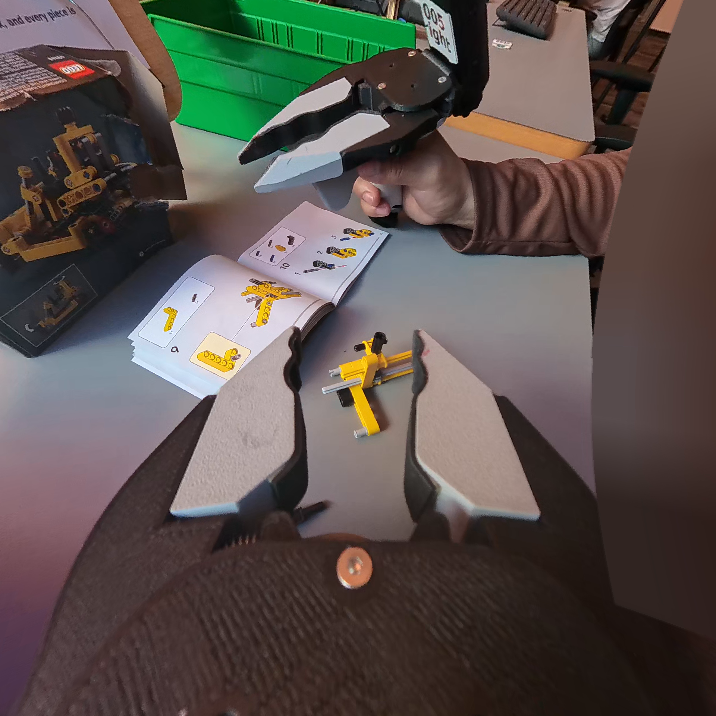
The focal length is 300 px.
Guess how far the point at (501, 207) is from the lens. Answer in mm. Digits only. 294
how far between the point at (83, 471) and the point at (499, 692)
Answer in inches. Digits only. 8.7
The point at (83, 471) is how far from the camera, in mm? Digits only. 171
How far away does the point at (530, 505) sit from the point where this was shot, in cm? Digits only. 6.3
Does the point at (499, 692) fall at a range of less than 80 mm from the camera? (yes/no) Yes
